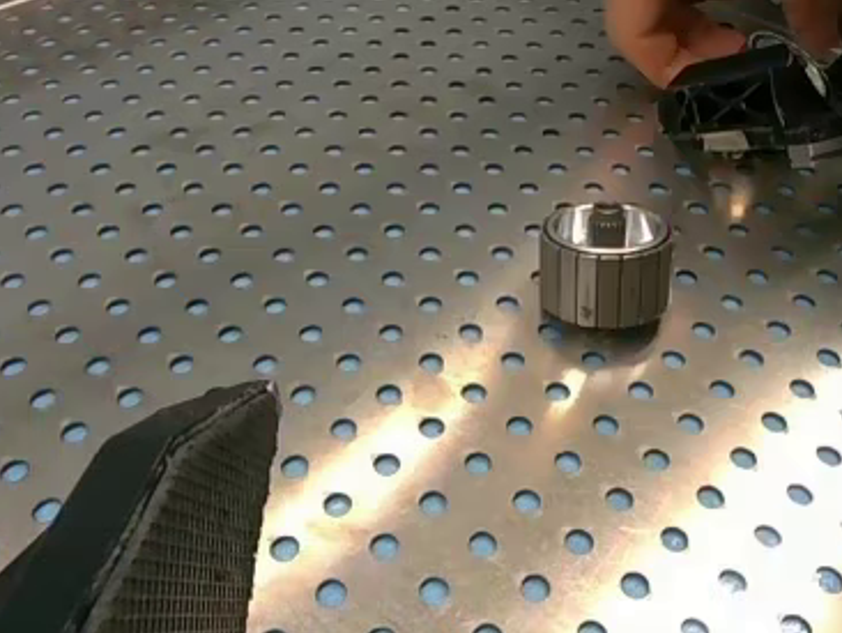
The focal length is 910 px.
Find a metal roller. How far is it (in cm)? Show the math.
Location: (603, 252)
Edges: (541, 265), (670, 265)
Apparent span = 670 - 541 = 129 px
Actual span ≈ 3.3 cm
Depth = focal length × actual span / apparent span = 910 × 3.3 / 129 = 23.3 cm
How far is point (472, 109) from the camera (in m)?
0.315
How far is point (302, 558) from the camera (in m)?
0.190
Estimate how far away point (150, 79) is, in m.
0.320
